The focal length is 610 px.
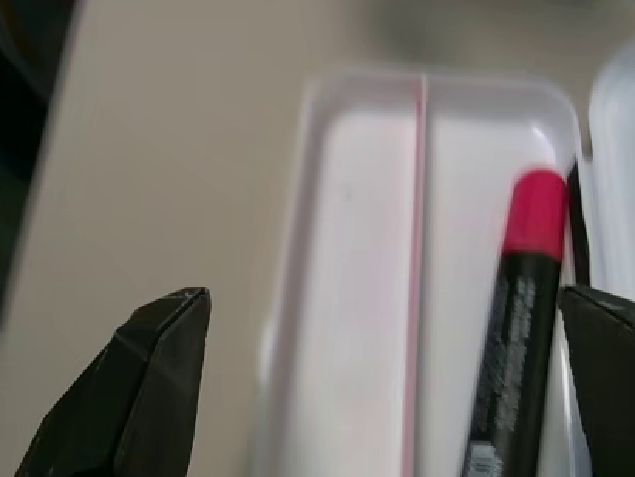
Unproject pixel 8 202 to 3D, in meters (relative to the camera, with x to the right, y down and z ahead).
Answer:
(-0.189, -0.021, 0.379)

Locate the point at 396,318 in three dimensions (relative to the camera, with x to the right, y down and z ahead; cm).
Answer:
(2.3, 2.3, 17.3)

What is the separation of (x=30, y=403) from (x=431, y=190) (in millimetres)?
132

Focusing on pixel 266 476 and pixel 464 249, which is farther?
pixel 464 249

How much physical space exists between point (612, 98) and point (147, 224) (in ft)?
0.490

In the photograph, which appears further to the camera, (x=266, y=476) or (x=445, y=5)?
(x=445, y=5)

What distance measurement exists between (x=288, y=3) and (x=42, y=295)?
0.456 ft

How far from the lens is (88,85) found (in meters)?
0.220

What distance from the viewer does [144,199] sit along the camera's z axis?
196 mm

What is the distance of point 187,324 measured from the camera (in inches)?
4.31

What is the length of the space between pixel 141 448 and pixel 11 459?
0.095 meters

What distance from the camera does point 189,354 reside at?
0.360ft

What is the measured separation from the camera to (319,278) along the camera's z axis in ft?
0.593

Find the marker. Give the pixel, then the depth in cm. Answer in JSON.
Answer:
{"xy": [509, 338], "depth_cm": 15.4}

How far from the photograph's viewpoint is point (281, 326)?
172 millimetres

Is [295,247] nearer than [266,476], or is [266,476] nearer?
[266,476]

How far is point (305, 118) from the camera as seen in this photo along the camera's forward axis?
0.205m

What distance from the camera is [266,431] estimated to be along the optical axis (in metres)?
0.158
